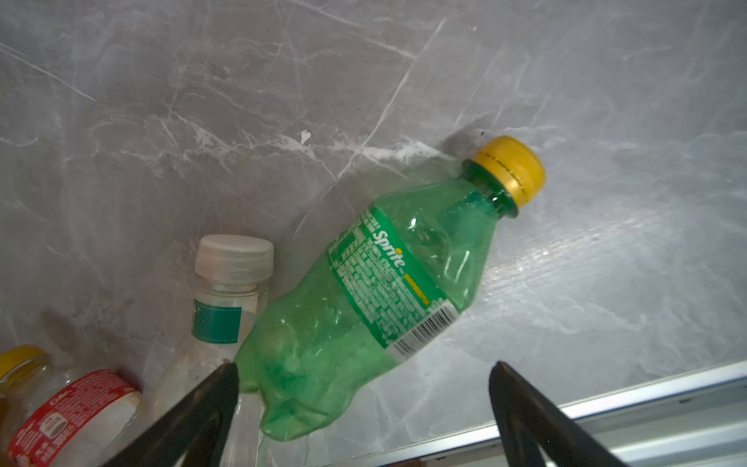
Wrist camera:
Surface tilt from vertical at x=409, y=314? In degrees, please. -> 79
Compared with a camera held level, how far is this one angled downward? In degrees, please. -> 75
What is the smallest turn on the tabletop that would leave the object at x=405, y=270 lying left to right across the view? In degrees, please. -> 42
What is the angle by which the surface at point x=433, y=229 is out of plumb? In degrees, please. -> 61
